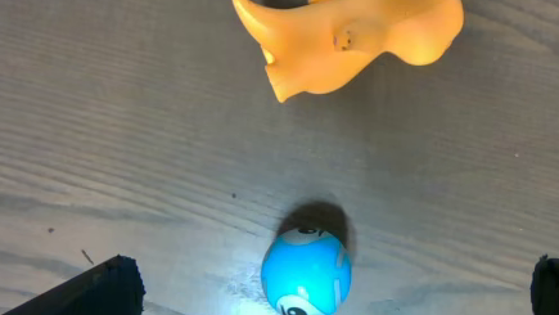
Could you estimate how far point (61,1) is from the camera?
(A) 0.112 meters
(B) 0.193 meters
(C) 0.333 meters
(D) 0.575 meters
C
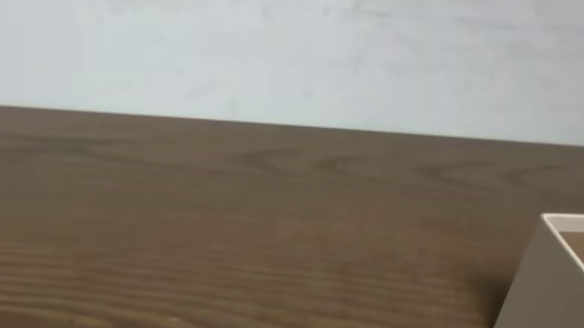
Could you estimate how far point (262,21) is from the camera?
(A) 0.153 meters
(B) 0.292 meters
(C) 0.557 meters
C
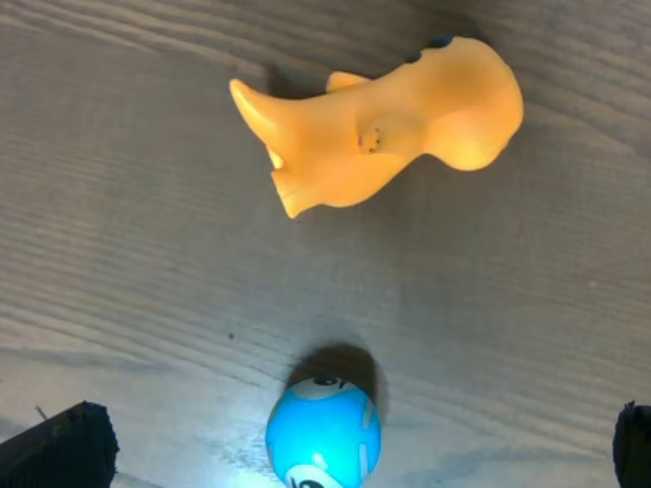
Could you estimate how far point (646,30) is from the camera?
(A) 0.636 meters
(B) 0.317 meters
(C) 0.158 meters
B
